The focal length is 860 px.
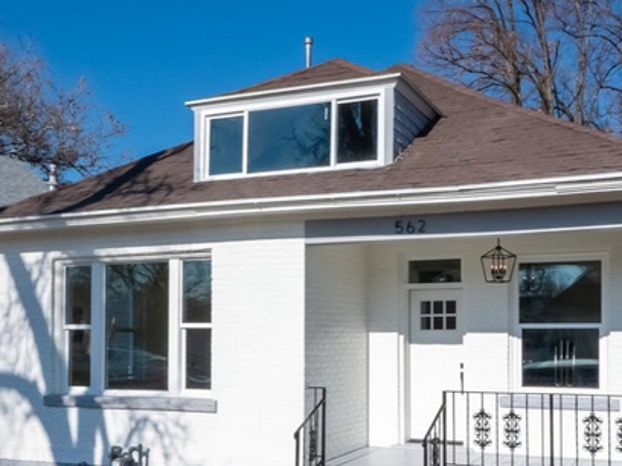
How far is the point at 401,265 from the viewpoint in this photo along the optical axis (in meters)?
10.9

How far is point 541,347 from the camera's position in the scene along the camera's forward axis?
9867 millimetres

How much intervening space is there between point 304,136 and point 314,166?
0.46 meters

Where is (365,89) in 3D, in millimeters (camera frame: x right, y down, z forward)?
(635, -1682, 10116)

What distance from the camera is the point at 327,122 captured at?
10.3 metres

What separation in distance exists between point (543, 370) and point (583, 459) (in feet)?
3.49

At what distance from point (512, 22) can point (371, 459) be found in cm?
2038

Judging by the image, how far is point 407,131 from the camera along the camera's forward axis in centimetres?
1033

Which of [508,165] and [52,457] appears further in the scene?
[52,457]

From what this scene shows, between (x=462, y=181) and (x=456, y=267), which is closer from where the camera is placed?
(x=462, y=181)

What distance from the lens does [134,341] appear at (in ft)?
34.4

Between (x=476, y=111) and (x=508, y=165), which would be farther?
(x=476, y=111)

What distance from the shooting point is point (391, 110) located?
9.89 metres

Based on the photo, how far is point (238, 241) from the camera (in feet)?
32.2

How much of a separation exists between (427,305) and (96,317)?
412cm

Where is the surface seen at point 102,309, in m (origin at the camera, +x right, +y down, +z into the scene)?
(-2.54, 0.94, 10.62)

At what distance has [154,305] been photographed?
1040 centimetres

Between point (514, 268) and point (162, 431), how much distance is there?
452 centimetres

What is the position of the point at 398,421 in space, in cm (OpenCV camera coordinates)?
(110, 236, 1071)

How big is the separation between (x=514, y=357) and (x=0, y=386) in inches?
254

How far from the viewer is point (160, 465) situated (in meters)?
9.96
